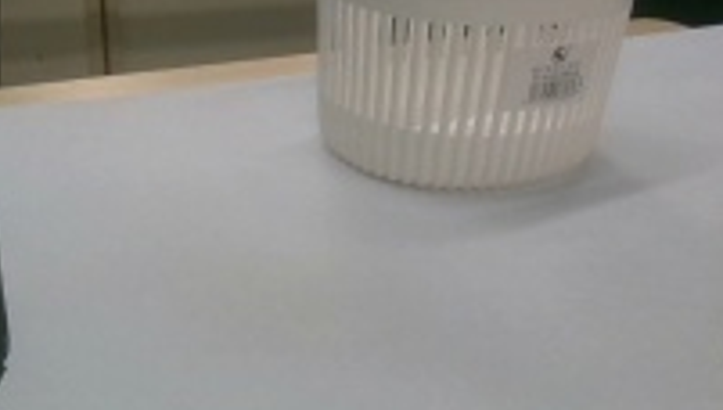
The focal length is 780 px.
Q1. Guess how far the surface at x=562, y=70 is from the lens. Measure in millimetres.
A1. That's 351 millimetres.

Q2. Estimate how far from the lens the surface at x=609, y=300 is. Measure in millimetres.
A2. It's roughly 304 millimetres from the lens.

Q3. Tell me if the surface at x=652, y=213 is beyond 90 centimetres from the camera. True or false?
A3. false

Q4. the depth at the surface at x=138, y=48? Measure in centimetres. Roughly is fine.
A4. The depth is 155 centimetres.

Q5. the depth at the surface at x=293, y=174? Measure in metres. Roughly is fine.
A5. The surface at x=293, y=174 sits about 0.38 metres away.

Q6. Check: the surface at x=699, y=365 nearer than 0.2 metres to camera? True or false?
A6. false

